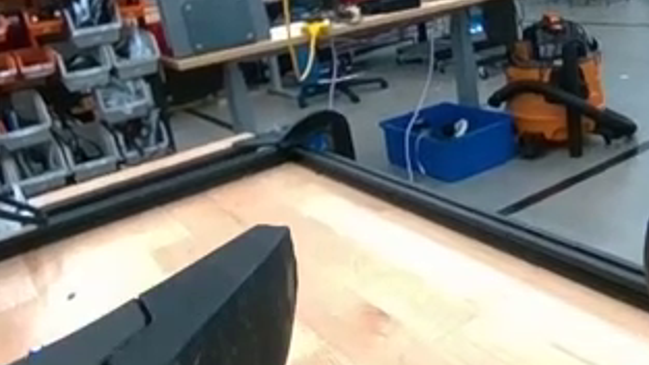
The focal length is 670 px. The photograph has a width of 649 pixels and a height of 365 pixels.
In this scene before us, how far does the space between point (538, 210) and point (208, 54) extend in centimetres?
124.3

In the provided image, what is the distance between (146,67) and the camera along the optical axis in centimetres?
217.1

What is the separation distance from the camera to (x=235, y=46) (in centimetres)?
228.9

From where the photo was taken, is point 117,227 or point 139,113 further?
point 139,113

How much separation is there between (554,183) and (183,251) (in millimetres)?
2137

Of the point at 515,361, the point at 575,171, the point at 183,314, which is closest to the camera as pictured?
the point at 183,314

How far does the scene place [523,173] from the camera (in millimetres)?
2651

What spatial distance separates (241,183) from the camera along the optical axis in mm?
777

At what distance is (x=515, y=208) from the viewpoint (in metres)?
2.36

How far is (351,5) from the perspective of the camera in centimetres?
270.4

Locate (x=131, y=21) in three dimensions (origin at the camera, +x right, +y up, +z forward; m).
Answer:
(-0.593, 0.503, 2.139)

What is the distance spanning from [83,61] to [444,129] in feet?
4.82

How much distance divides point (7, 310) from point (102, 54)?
1.68 meters

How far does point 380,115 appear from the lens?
352.2 cm

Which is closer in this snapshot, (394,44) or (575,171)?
(575,171)

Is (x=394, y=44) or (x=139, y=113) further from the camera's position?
(x=394, y=44)

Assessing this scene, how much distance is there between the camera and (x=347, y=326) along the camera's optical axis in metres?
0.46

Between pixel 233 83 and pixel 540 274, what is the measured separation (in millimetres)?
2282

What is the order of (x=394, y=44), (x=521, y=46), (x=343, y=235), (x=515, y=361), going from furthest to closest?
(x=394, y=44) → (x=521, y=46) → (x=343, y=235) → (x=515, y=361)

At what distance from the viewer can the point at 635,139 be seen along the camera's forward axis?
2747mm

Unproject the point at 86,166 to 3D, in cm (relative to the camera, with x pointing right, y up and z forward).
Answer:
(-73.8, 5.4, 221.4)

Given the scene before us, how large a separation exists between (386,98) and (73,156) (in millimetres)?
1973

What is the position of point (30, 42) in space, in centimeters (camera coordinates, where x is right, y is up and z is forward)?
(-88.0, 42.7, 211.2)
